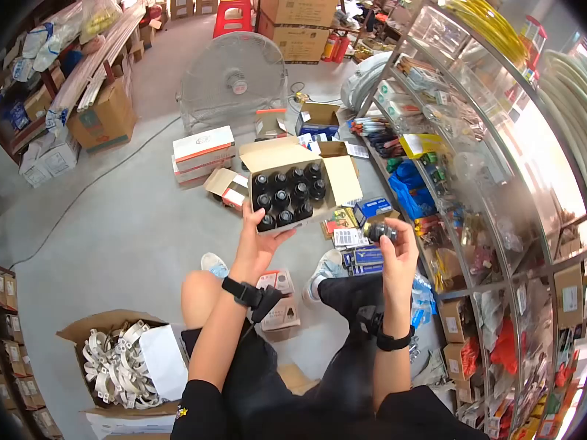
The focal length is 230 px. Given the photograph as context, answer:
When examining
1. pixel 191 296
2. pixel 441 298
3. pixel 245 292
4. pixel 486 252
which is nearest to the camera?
pixel 245 292

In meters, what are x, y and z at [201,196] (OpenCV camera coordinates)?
(-0.425, -0.110, 0.976)

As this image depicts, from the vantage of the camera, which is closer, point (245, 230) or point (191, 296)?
point (245, 230)

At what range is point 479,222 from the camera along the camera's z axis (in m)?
0.71

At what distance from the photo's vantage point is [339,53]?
149.7 centimetres

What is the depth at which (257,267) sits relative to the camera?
362 mm

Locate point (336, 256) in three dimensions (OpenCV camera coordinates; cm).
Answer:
(18.9, 16.0, 98.2)

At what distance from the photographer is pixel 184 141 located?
34.15 inches

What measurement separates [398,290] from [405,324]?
0.07m

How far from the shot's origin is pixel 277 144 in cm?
45.2

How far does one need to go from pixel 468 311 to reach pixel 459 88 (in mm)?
1035

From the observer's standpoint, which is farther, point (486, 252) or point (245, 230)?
point (486, 252)

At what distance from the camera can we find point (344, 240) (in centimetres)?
102.1

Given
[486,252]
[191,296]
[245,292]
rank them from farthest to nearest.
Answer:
[486,252], [191,296], [245,292]

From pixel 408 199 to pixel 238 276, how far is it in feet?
3.09

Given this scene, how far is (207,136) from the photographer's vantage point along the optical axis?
90.3cm

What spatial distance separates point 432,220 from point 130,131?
1776 millimetres

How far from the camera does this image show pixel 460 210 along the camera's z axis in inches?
31.16

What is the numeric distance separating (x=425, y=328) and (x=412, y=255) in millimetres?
988

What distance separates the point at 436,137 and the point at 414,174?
0.797ft

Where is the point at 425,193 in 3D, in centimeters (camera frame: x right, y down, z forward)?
(65.6, -13.5, 98.4)

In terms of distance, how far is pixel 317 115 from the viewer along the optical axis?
1.12 m

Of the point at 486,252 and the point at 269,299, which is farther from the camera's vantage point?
the point at 486,252
